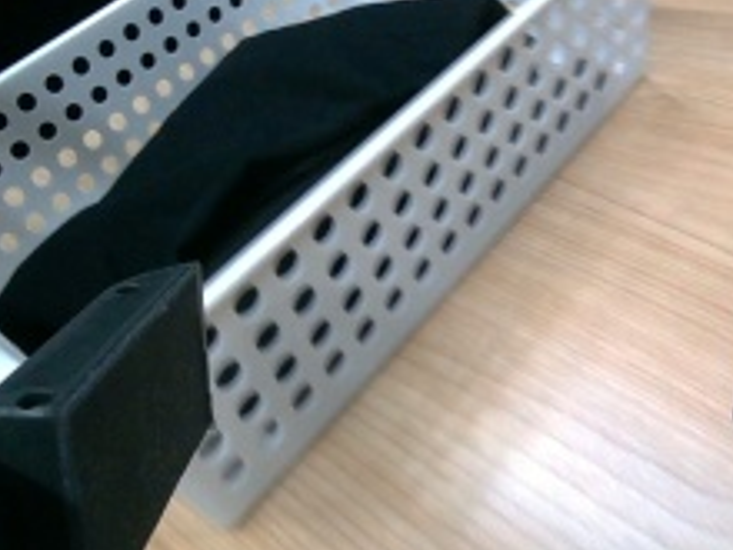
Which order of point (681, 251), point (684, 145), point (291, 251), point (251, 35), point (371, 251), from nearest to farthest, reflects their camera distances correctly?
1. point (291, 251)
2. point (371, 251)
3. point (681, 251)
4. point (684, 145)
5. point (251, 35)

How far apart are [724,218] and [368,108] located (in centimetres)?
14.2

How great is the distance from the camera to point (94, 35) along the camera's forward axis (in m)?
0.34

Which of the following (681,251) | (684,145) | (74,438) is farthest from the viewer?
(684,145)

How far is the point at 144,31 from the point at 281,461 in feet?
0.76

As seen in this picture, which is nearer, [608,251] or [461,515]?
[461,515]

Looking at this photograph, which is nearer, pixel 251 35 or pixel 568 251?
pixel 568 251

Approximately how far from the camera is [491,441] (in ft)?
0.72

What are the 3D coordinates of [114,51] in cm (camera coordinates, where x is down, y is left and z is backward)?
(-10.6, 11.9, -35.0)

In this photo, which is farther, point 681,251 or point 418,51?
point 418,51

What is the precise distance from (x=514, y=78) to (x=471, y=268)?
0.234ft

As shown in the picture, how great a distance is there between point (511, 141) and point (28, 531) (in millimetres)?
225

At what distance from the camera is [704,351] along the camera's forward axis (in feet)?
0.72

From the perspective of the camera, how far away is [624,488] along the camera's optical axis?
19.8 centimetres

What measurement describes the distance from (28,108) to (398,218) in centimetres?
20.4

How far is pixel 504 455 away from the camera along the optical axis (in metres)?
0.22

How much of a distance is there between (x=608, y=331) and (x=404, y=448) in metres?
0.08

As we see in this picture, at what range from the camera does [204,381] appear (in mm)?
99

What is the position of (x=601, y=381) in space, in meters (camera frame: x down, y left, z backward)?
(0.033, -0.074, -0.224)

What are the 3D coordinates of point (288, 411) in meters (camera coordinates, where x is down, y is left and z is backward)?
(0.042, 0.024, -0.222)

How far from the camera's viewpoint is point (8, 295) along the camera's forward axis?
27.7cm

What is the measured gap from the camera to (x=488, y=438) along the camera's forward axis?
22.2 centimetres

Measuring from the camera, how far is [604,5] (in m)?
0.27
